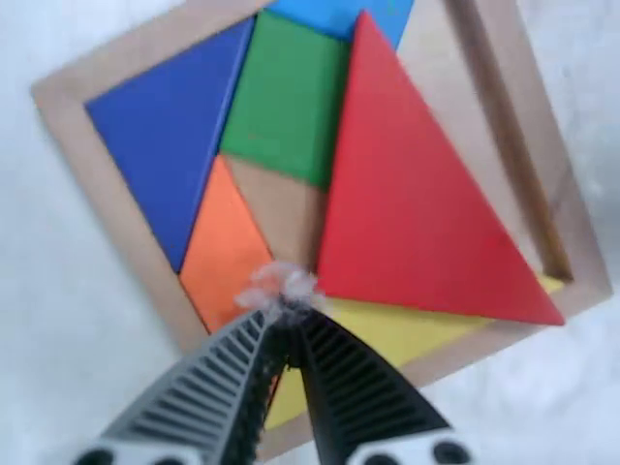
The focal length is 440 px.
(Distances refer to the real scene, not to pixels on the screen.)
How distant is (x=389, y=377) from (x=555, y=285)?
6.3cm

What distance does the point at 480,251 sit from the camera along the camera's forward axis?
0.116 m

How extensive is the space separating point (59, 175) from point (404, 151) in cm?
8.9

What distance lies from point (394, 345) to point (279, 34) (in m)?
0.087

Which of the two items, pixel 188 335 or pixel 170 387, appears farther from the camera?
pixel 188 335

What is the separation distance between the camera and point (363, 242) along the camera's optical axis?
0.372ft

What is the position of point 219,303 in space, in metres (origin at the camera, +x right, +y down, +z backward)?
(-0.022, 0.021, -0.120)

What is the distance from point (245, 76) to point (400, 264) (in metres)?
0.061

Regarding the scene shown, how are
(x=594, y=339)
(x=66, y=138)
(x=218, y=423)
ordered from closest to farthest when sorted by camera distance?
(x=218, y=423) → (x=66, y=138) → (x=594, y=339)

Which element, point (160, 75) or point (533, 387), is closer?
point (160, 75)

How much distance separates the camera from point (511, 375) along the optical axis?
134 millimetres

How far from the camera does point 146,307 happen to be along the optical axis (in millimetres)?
124

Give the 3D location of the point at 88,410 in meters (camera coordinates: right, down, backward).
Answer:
(-0.063, 0.055, -0.132)

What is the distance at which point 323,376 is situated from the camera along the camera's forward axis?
101 mm

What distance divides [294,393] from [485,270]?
6.4 centimetres

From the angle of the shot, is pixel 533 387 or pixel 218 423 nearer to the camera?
pixel 218 423

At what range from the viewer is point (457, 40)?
0.111 meters

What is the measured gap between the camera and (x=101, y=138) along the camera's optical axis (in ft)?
0.359

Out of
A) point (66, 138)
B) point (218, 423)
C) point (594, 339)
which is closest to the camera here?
point (218, 423)

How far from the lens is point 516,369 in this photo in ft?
0.439

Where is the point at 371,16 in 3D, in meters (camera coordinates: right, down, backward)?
(0.017, -0.049, -0.103)

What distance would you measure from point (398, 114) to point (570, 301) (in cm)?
7.6

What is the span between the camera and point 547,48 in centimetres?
11.2
